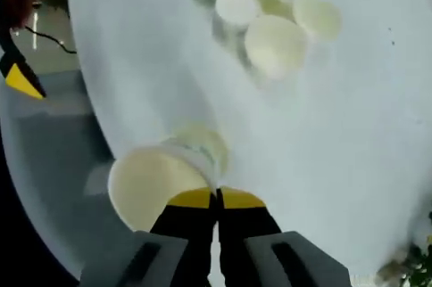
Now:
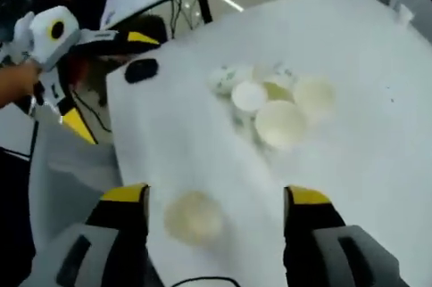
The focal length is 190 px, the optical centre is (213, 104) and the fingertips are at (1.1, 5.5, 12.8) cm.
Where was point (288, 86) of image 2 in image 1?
out of view
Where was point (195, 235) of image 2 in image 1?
[172, 177]
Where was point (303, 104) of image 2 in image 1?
[304, 24]
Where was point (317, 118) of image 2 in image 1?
[319, 44]
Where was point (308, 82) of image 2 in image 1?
out of view
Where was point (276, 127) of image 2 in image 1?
[270, 47]
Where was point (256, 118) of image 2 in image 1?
[245, 34]
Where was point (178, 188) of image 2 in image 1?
[150, 112]
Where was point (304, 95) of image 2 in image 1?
[306, 14]
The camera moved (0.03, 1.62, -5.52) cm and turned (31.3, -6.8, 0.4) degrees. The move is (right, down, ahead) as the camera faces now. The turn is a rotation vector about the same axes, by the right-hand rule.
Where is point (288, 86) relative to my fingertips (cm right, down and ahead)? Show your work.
In image 1: out of view, so can't triangulate
Estimated depth ≈ 29.6 cm
Right of the camera ≈ 12.4 cm
Down from the camera ≈ -3.1 cm
From the fingertips = (right, down, depth) - fingertips = (12.4, -3.1, 29.6) - (1.1, 5.5, 12.8) = (11.3, -8.6, 16.8) cm
Between the fingers? no
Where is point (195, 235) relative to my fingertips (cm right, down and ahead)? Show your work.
In image 1: (172, 177)
Lens distortion: too large to triangulate
Estimated depth ≈ 18.5 cm
Right of the camera ≈ -2.1 cm
Down from the camera ≈ 15.5 cm
From the fingertips = (right, down, depth) - fingertips = (-2.1, 15.5, 18.5) - (1.1, 5.5, 12.8) = (-3.2, 10.0, 5.7) cm
Between the fingers? no
